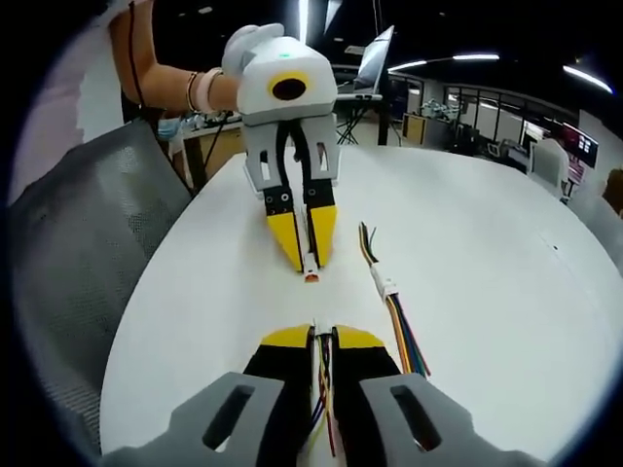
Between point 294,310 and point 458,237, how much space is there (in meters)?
0.196

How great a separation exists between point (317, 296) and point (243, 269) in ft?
0.234

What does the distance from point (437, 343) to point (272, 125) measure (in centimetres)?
21.1

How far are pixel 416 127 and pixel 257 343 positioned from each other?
525.7 centimetres

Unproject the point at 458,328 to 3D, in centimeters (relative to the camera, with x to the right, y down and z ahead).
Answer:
(10.4, 6.9, 11.6)

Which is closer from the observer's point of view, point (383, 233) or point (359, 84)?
point (383, 233)

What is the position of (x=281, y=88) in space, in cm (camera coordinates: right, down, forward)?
(-2.5, -9.9, 11.0)

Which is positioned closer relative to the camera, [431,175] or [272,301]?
[272,301]

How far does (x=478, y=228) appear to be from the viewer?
0.215 m

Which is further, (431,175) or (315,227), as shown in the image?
(431,175)

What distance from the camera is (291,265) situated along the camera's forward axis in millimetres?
176

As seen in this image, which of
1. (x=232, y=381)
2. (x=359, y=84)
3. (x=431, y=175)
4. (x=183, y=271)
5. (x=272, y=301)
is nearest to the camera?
(x=232, y=381)

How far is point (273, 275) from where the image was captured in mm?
166

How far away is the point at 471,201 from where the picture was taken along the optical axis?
10.87 inches

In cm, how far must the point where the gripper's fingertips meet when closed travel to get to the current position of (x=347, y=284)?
3.6

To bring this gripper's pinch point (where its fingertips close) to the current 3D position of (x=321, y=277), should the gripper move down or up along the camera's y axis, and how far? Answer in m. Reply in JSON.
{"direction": "up", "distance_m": 0.022}

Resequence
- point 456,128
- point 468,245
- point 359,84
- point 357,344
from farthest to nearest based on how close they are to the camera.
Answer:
point 456,128 → point 359,84 → point 468,245 → point 357,344

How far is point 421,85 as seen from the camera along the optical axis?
4132mm

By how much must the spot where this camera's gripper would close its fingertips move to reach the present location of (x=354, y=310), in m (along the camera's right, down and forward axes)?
(0.014, -0.002, 0.010)

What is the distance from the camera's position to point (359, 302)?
144 mm

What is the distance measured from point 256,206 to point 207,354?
194 millimetres

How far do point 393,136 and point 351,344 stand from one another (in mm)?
5173

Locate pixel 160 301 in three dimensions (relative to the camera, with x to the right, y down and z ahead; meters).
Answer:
(-0.141, 0.058, 0.136)

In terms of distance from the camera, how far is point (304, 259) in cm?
17.3

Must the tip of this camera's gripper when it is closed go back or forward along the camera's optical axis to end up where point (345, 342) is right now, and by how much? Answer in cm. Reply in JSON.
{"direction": "back", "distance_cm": 4.2}

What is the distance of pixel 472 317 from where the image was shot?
4.71 inches

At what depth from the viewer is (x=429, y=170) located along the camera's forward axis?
0.387 metres
